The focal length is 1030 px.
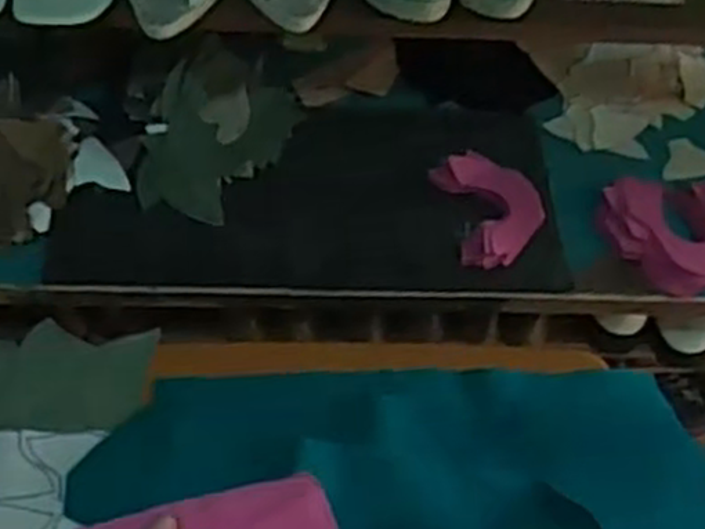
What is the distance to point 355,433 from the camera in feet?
2.663

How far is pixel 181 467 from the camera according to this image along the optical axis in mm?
811

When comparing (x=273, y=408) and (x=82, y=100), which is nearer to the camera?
(x=273, y=408)

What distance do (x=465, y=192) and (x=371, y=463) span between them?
1.298ft

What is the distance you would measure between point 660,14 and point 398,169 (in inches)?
18.01

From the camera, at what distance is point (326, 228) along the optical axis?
1.095 meters

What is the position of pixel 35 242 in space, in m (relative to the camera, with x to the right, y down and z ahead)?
(-0.325, -0.023, 1.040)

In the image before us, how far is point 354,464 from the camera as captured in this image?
795 millimetres

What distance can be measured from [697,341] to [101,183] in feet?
2.425

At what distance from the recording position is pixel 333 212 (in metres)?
1.099

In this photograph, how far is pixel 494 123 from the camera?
1.205m

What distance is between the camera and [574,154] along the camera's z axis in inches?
46.67

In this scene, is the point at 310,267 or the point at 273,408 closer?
the point at 273,408

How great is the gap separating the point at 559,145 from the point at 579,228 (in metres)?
0.134

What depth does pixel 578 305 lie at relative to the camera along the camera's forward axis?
1111mm

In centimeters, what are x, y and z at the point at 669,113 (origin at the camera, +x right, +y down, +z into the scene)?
(38.1, -18.1, 126.3)

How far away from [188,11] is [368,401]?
36.6cm

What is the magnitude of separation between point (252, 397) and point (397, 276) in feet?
0.908

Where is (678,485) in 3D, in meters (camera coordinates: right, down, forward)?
(0.260, 0.177, 0.840)

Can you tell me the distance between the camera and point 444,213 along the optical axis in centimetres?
109.1
